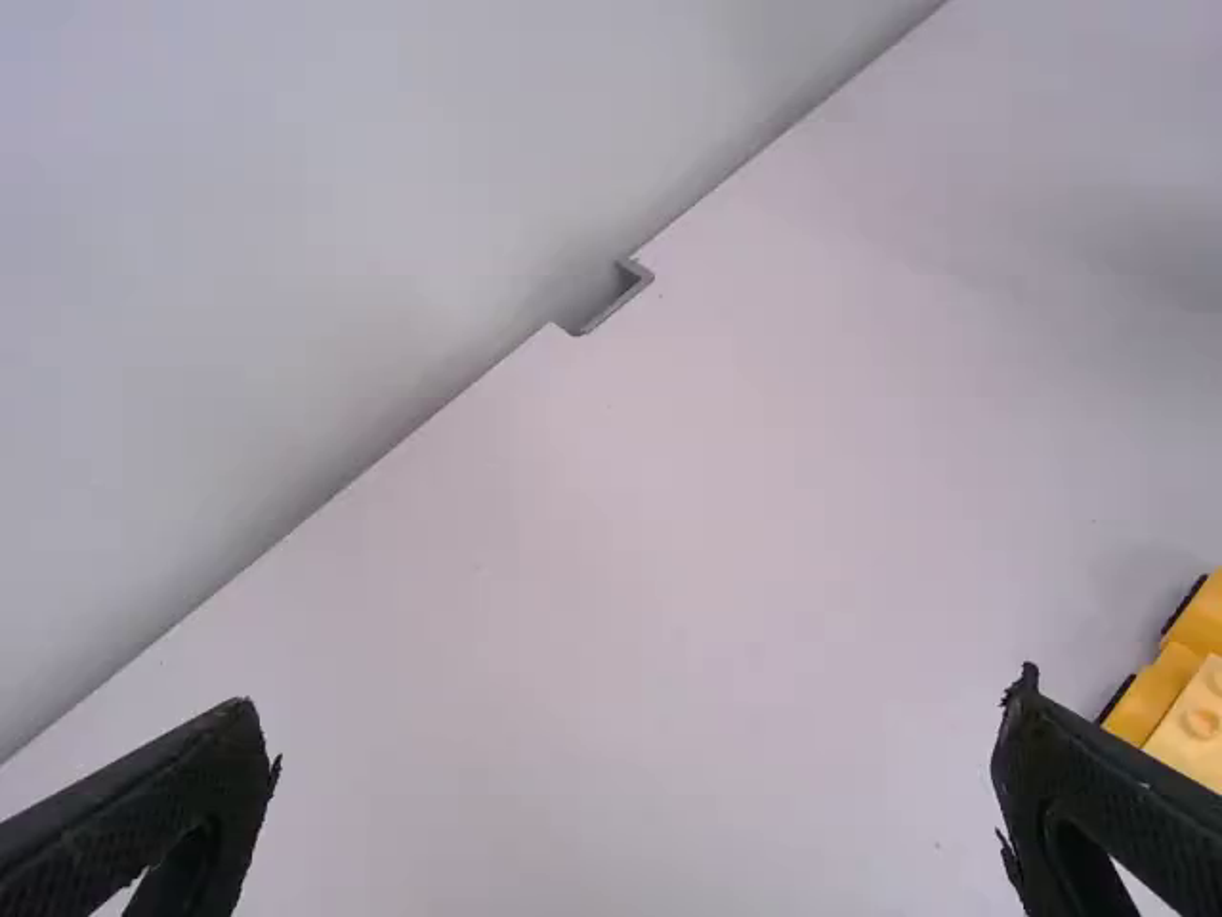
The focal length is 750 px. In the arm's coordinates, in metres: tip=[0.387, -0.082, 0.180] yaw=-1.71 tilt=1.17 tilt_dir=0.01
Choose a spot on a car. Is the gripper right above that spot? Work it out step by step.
Car: pixel (1154, 721)
Where the gripper would land: below the image
Error right in the image ≈ 0.113 m
Error up in the image ≈ 0.052 m
Image right, in the arm's axes = (cos(yaw), sin(yaw)) = (cos(-1.71), sin(-1.71)) = (-0.139, -0.990)
Image up, in the arm's axes = (-sin(yaw), cos(yaw)) = (0.990, -0.139)
Move = error right × image right + error up × image up = 0.113 × (-0.139, -0.990) + 0.052 × (0.990, -0.139) = (0.036, -0.119) m
Target = tip + move = (0.387, -0.082) + (0.036, -0.119) = (0.423, -0.201) m
Length of the move = √(0.036² + (-0.119)²) = 0.124 m
Lined up (within 0.02 m)? 0.124 ≥ 0.02, so no
